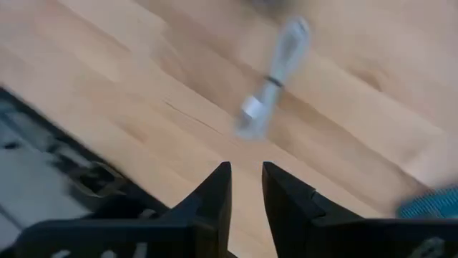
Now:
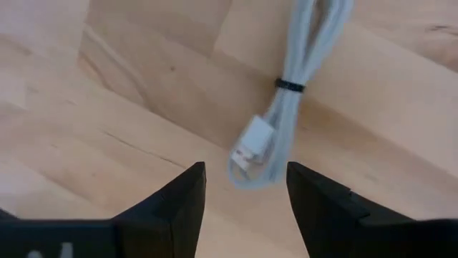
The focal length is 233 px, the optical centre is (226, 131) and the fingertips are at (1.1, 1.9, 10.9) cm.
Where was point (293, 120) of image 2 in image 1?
[272, 100]
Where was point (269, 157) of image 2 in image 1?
[259, 120]
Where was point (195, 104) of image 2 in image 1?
[218, 86]
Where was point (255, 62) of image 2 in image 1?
[256, 66]
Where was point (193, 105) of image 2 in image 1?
[217, 86]
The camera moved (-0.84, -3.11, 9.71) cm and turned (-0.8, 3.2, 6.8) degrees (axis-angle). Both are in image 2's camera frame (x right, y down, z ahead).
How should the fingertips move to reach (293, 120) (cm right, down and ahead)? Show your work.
In image 1: (272, 100)
Lens distortion: small
Corrected for the turn = (272, 100) rotated by (0.8, -3.2, -6.8) degrees = (255, 93)
Disparity in x = 255 − 293 = -38 px
Pixels from centre = 255 − 226 = 29 px
Depth = (focal length × move right − pixels from centre × move ahead) ÷ disparity = (233 × (-0.84) − 29 × 9.71) ÷ (-38) = (-195.72 − 281.59) ÷ (-38) = -477.31 ÷ (-38) = 12.6 cm
Right of the camera = (x − centre x) × depth ÷ focal length = (293 − 226) × 12.6 ÷ 233 = 3.6 cm
Down from the camera = (y − centre y) × depth ÷ focal length = (120 − 131) × 12.6 ÷ 233 = -0.6 cm
From the fingertips = (right, down, depth) − fingertips = (3.6, -0.6, 12.6) − (1.1, 1.9, 10.9) = (2.5, -2.5, 1.7) cm
Between the fingers? no
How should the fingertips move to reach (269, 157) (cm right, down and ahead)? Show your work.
In image 1: (259, 120)
Lens distortion: small
Corrected for the turn = (259, 120) rotated by (0.8, -3.2, -6.8) degrees = (244, 114)
Disparity in y = 114 − 157 = -43 px
Pixels from centre = 114 − 131 = -17 px
Depth = (focal length × move down − pixels from centre × move ahead) ÷ disparity = (233 × (-3.11) − (-17) × 9.71) ÷ (-43) = (-724.63 − (-165.07)) ÷ (-43) = -559.56 ÷ (-43) = 13.0 cm
Right of the camera = (x − centre x) × depth ÷ focal length = (269 − 226) × 13.0 ÷ 233 = 2.4 cm
Down from the camera = (y − centre y) × depth ÷ focal length = (157 − 131) × 13.0 ÷ 233 = 1.5 cm
From the fingertips = (right, down, depth) − fingertips = (2.4, 1.5, 13.0) − (1.1, 1.9, 10.9) = (1.3, -0.4, 2.1) cm
Between the fingers? no
